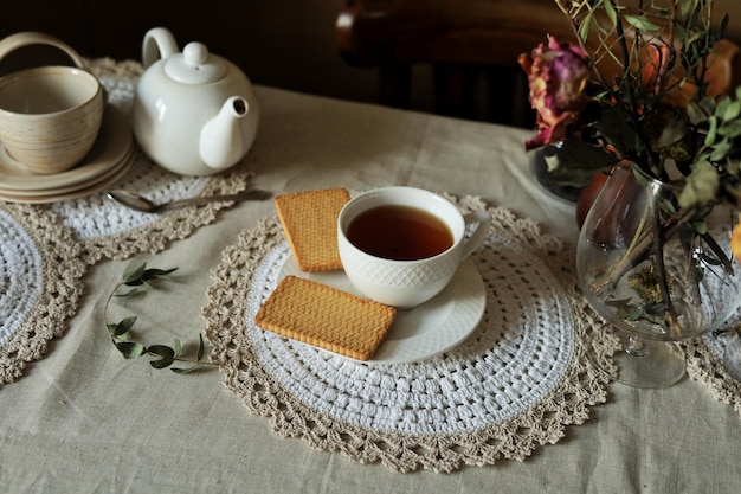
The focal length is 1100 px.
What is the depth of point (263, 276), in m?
0.863
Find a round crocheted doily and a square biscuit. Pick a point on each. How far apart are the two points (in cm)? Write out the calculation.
Round crocheted doily: pixel (431, 392), depth: about 77.8 cm
Square biscuit: pixel (326, 318), depth: about 79.1 cm
Offset across the image: about 9.2 cm
Depth offset = 79.1 - 77.8 = 1.3 cm
Total distance = sqrt(offset across the image^2 + depth offset^2) = sqrt(9.2^2 + 1.3^2) = 9.3 cm
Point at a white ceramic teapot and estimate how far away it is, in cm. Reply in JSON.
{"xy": [192, 107], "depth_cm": 91.7}
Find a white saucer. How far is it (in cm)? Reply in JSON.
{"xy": [420, 319], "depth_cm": 81.0}
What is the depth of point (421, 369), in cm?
79.3
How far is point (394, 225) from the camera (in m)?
0.830
